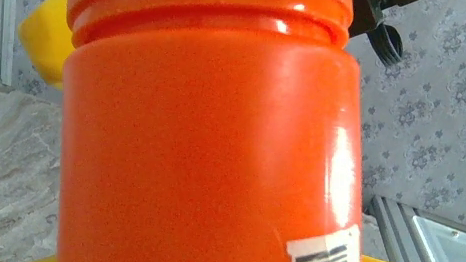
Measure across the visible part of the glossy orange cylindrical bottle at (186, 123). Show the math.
Actual size ≈ 4.5 cm
Endpoints: (63, 123), (360, 123)
Size in the image = 360 − 63 = 297 px
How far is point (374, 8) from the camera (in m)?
0.122
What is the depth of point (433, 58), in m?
0.585
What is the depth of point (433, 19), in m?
0.562
